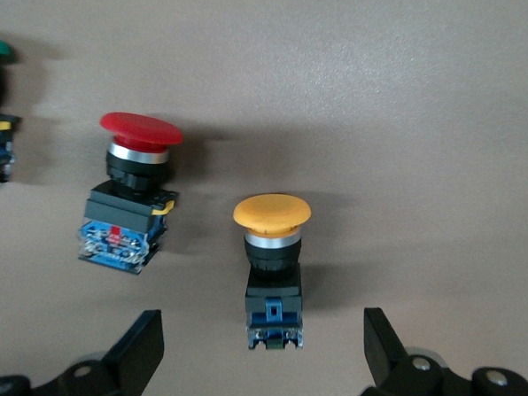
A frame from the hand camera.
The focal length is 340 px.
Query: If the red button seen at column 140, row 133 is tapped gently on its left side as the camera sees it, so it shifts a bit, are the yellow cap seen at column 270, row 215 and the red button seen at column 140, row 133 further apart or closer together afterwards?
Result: closer together
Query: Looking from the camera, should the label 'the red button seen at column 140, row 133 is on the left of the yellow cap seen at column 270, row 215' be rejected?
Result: no
